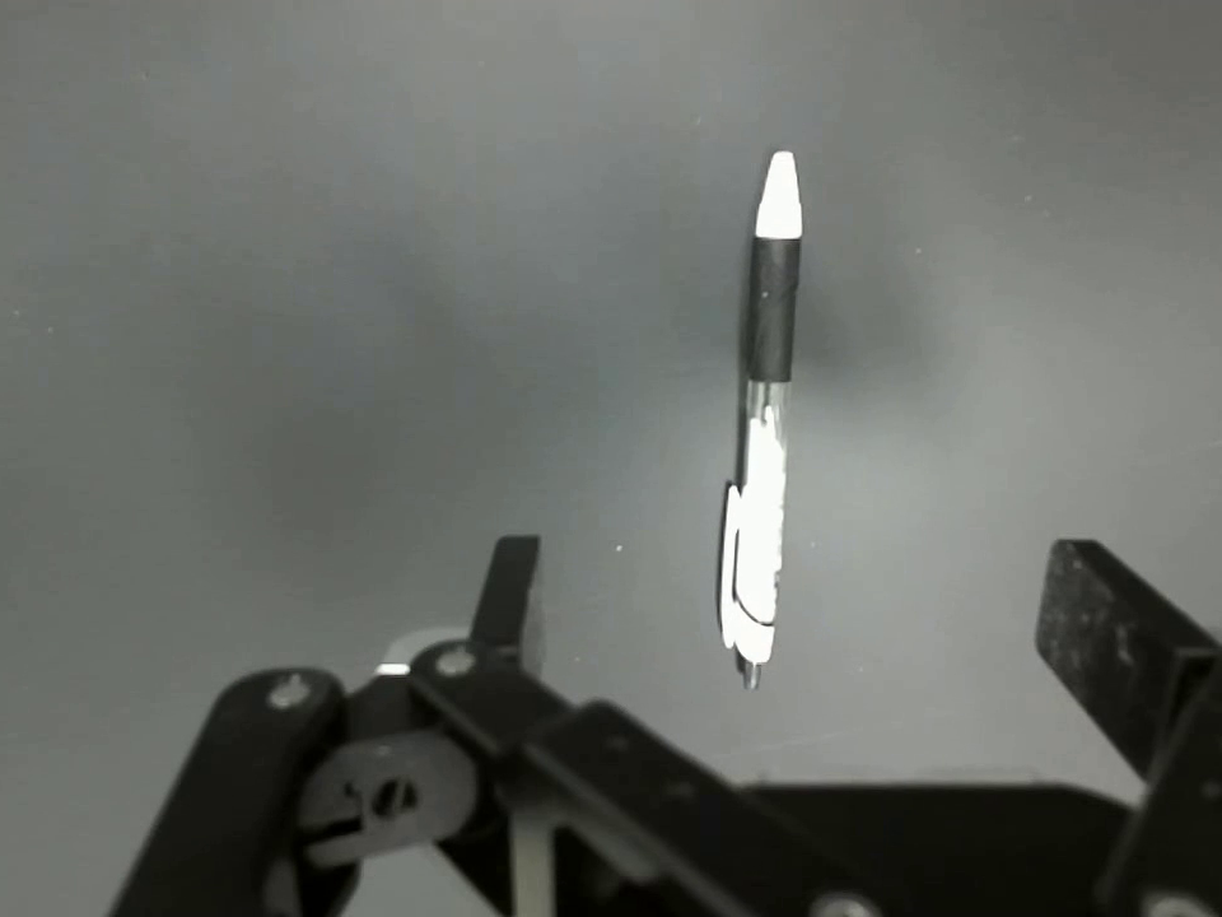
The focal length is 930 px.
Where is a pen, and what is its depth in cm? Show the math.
Position in the image: (751, 536)
Opposite edges: (743, 681), (776, 154)
Apparent size = sqrt((776 - 743)**2 + (681 - 154)**2) = 528 px
True size ~ 14.0 cm
Distance = focal length * true size / apparent size = 930 * 14.0 / 528 = 24.7 cm
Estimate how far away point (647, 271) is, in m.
0.232
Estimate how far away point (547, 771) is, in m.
0.088
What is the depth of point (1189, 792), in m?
0.085
